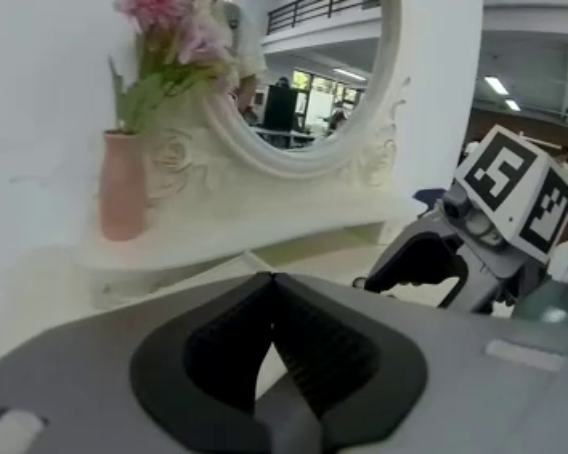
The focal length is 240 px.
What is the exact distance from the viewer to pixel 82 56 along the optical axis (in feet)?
0.705

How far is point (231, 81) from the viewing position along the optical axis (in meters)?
0.250

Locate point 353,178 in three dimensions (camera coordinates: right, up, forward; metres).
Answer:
(0.177, 0.116, 0.593)

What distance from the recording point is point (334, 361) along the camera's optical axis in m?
0.080

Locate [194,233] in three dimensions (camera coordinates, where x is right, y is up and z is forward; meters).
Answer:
(-0.124, -0.012, 0.333)

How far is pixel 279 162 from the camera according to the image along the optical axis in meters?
0.434

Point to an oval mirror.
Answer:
(304, 13)

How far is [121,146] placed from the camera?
0.740ft

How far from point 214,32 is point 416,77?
62.7 centimetres

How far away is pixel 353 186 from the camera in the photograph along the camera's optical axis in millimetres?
606

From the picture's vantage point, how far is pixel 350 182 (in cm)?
59.0

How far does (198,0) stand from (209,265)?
0.301 m

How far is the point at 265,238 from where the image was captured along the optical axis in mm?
363

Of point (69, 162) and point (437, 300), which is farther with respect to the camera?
point (437, 300)

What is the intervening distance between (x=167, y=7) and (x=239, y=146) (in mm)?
247

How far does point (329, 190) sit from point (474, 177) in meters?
0.388

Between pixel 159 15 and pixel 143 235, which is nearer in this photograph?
pixel 159 15

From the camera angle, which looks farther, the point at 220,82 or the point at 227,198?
the point at 227,198
